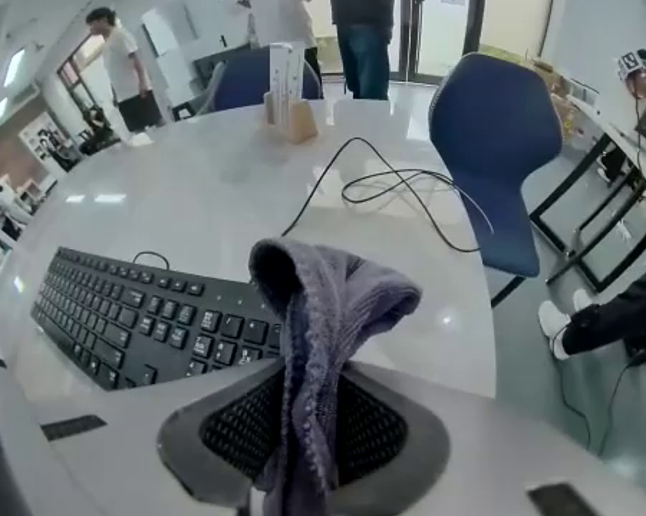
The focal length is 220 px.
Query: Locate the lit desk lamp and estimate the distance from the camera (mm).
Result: not in frame
Query: Report the depth value at the dark grey-purple cloth at pixel (317, 351). Use mm. Number only.
Result: 84
